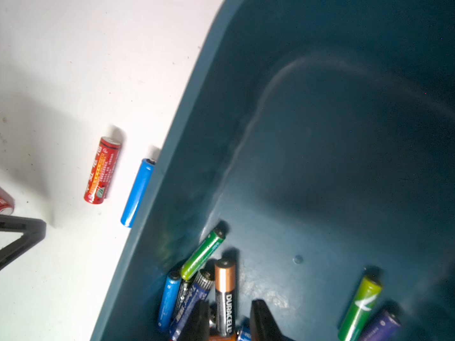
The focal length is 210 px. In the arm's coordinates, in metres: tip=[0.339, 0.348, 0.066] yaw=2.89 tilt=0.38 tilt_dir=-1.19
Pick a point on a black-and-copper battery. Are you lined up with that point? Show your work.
Black-and-copper battery: at (225, 264)
Spot straight below the gripper: (244, 255)
Offset right in the picture ≈ -0.011 m
Offset up in the picture ≈ -0.004 m
Picture right, in the arm's axes = (cos(yaw), sin(yaw)) = (cos(2.89), sin(2.89)) = (-0.969, 0.249)
Picture up, in the arm's axes = (-sin(yaw), cos(yaw)) = (-0.249, -0.969)
Move = offset right × picture right + offset up × picture up = -0.011 × (-0.969, 0.249) + (-0.004) × (-0.249, -0.969) = (0.012, 0.001) m
Target = tip + move = (0.339, 0.348) + (0.012, 0.001) = (0.351, 0.349) m
Length of the move = √(0.012² + 0.001²) = 0.012 m
Lined up (within 0.02 m)? 0.012 < 0.02, so yes
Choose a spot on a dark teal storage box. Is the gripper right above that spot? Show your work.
Dark teal storage box: at (348, 141)
Spot straight below the gripper: (244, 255)
Offset right in the picture ≈ 0.059 m
Offset up in the picture ≈ 0.072 m
Picture right, in the arm's axes = (cos(yaw), sin(yaw)) = (cos(2.89), sin(2.89)) = (-0.969, 0.249)
Picture up, in the arm's axes = (-sin(yaw), cos(yaw)) = (-0.249, -0.969)
Move = offset right × picture right + offset up × picture up = 0.059 × (-0.969, 0.249) + 0.072 × (-0.249, -0.969) = (-0.075, -0.055) m
Target = tip + move = (0.339, 0.348) + (-0.075, -0.055) = (0.264, 0.293) m
Length of the move = √((-0.075)² + (-0.055)²) = 0.093 m
Lined up (within 0.02 m)? 0.093 ≥ 0.02, so no
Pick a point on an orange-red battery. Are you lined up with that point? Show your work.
Orange-red battery: at (108, 149)
Spot straight below the gripper: (244, 255)
Offset right in the picture ≈ -0.099 m
Offset up in the picture ≈ 0.067 m
Picture right, in the arm's axes = (cos(yaw), sin(yaw)) = (cos(2.89), sin(2.89)) = (-0.969, 0.249)
Picture up, in the arm's axes = (-sin(yaw), cos(yaw)) = (-0.249, -0.969)
Move = offset right × picture right + offset up × picture up = -0.099 × (-0.969, 0.249) + 0.067 × (-0.249, -0.969) = (0.079, -0.090) m
Target = tip + move = (0.339, 0.348) + (0.079, -0.090) = (0.418, 0.258) m
Length of the move = √(0.079² + (-0.090)²) = 0.120 m
Lined up (within 0.02 m)? 0.120 ≥ 0.02, so no
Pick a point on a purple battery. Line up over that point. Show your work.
Purple battery: at (375, 334)
Spot straight below the gripper: (244, 255)
Offset right in the picture ≈ 0.083 m
Offset up in the picture ≈ -0.037 m
Picture right, in the arm's axes = (cos(yaw), sin(yaw)) = (cos(2.89), sin(2.89)) = (-0.969, 0.249)
Picture up, in the arm's axes = (-sin(yaw), cos(yaw)) = (-0.249, -0.969)
Move = offset right × picture right + offset up × picture up = 0.083 × (-0.969, 0.249) + (-0.037) × (-0.249, -0.969) = (-0.071, 0.057) m
Target = tip + move = (0.339, 0.348) + (-0.071, 0.057) = (0.268, 0.405) m
Length of the move = √((-0.071)² + 0.057²) = 0.091 m
Lined up already (within 0.02 m)? 0.091 ≥ 0.02, so no
